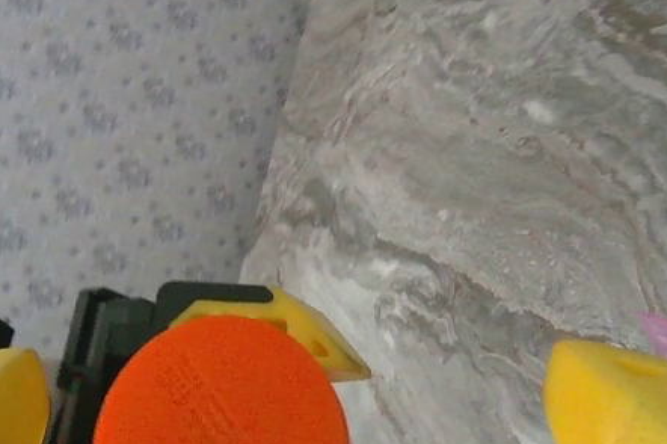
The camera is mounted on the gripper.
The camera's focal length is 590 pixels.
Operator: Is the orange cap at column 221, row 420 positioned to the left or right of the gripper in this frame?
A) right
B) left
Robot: B)
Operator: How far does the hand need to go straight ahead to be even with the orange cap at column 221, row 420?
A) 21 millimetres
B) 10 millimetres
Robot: B)
